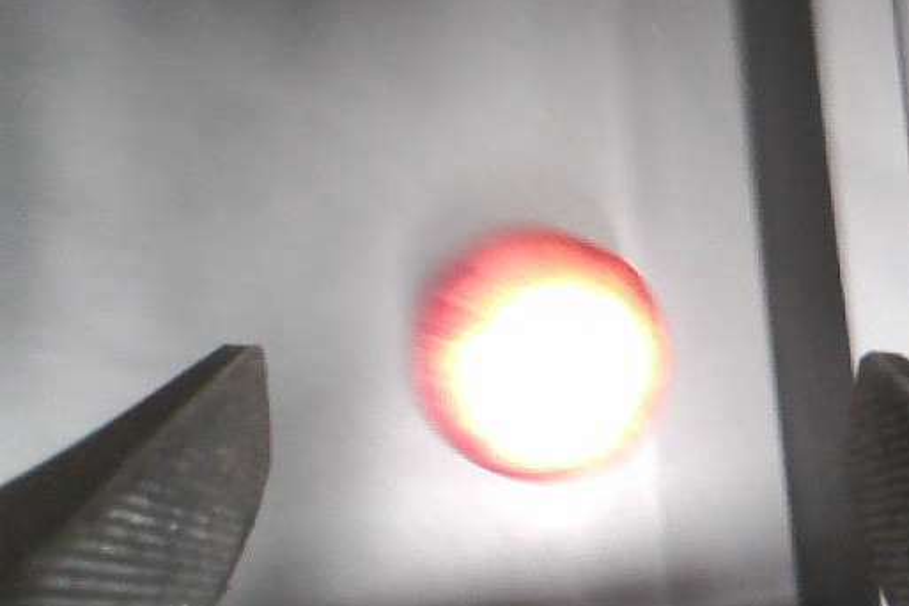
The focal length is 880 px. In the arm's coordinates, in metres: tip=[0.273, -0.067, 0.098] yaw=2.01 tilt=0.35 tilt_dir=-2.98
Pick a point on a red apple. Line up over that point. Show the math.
Red apple: pixel (541, 355)
Spot straight below the gripper: (508, 282)
Offset right in the image: about 0.009 m
Offset up in the image: about -0.020 m
Image right, in the arm's axes = (cos(yaw), sin(yaw)) = (cos(2.01), sin(2.01)) = (-0.425, 0.905)
Image up, in the arm's axes = (-sin(yaw), cos(yaw)) = (-0.905, -0.425)
Move = offset right * image right + offset up * image up = 0.009 * (-0.425, 0.905) + (-0.020) * (-0.905, -0.425) = (0.014, 0.017) m
New position = tip + move = (0.273, -0.067) + (0.014, 0.017) = (0.287, -0.050) m
Distance to move = sqrt(0.014^2 + 0.017^2) = 0.022 m
Lined up already (within 0.02 m)? 0.022 >= 0.02, so no
